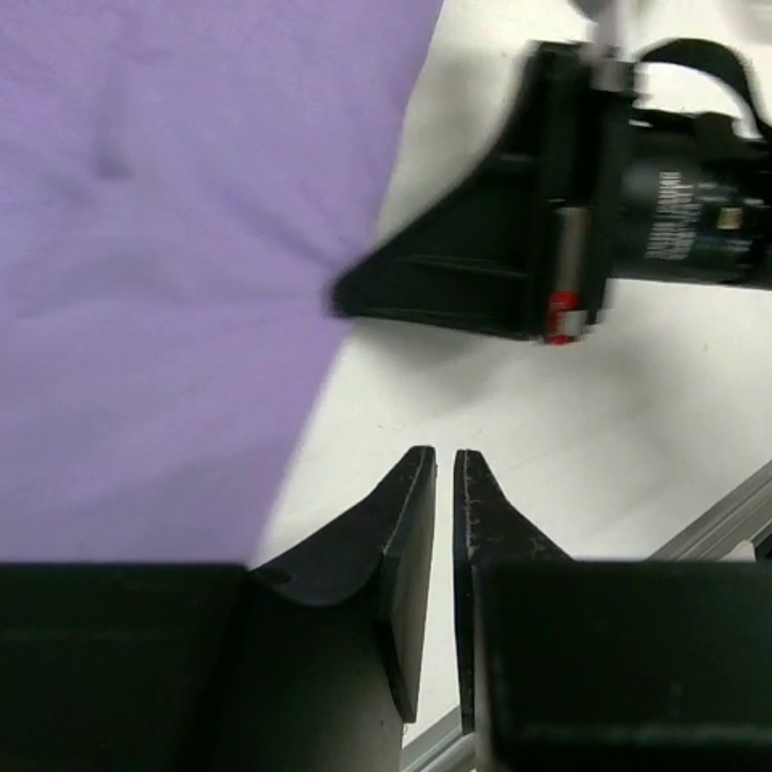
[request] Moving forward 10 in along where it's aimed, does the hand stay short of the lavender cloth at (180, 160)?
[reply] no
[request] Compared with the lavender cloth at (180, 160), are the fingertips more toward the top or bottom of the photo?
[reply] bottom
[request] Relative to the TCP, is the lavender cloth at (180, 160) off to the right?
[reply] no
